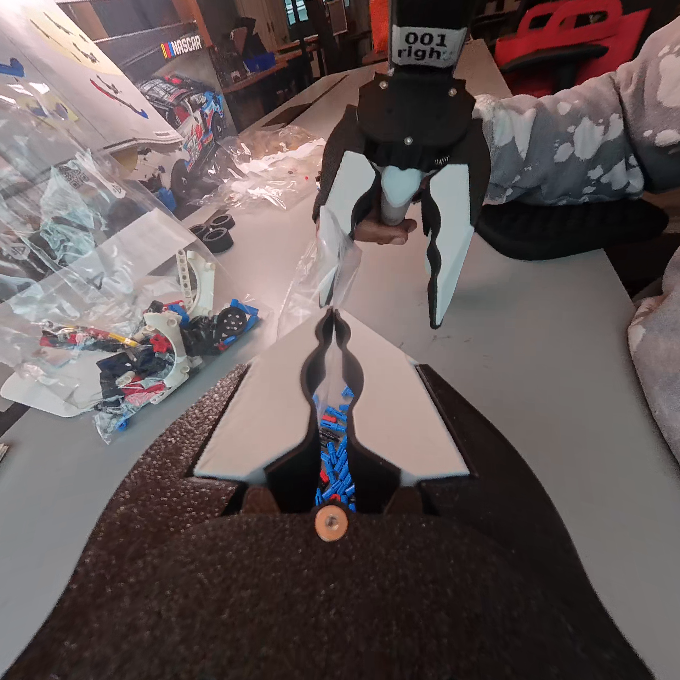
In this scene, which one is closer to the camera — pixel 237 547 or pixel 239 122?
pixel 237 547

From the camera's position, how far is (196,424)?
0.075 metres

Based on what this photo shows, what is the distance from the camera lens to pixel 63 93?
0.282m

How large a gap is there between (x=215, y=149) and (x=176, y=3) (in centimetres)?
350.9

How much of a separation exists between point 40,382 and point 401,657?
0.969 feet

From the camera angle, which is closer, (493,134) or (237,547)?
(237,547)

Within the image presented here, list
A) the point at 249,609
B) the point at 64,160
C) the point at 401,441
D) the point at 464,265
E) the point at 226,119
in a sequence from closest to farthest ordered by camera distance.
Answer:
the point at 249,609 → the point at 401,441 → the point at 64,160 → the point at 464,265 → the point at 226,119

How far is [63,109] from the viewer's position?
279mm

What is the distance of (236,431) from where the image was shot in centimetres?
7.3

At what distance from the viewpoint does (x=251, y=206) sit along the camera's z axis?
1.868 ft

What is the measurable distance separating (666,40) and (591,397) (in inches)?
11.97

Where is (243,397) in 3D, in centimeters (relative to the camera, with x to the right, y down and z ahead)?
(-2.8, 1.7, 8.3)

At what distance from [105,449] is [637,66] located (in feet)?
1.932

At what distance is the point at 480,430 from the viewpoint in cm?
7.4

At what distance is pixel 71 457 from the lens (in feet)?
0.852

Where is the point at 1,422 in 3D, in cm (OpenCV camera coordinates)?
(-36.4, 8.9, 30.7)

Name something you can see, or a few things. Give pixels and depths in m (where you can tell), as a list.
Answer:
- grey table (497, 368): 0.234 m
- small clear plastic bag (312, 279)

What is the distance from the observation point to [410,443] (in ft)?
0.232
